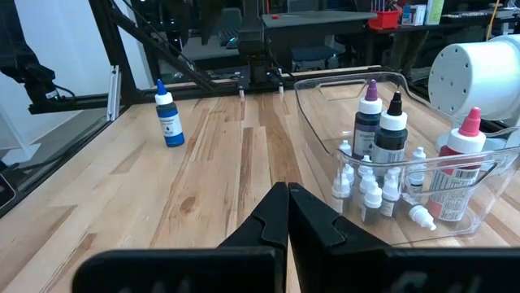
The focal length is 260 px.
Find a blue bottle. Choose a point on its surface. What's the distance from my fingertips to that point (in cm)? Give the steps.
Where the fingertips would meet: at (290, 192), depth ≈ 10.9 cm
Blue bottle: at (166, 107), depth ≈ 45.1 cm
Forward = object depth - fingertip depth = 45.1 - 10.9 = 34.2 cm
Right of the fingertips ≈ -17.9 cm
Down from the fingertips ≈ -8.8 cm
Total distance = √(forward² + right² + down²) = √(34.2² + (-17.9)² + (-8.8)²) = 39.6 cm
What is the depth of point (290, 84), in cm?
75.2
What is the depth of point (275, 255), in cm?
3.6
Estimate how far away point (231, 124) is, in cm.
56.0
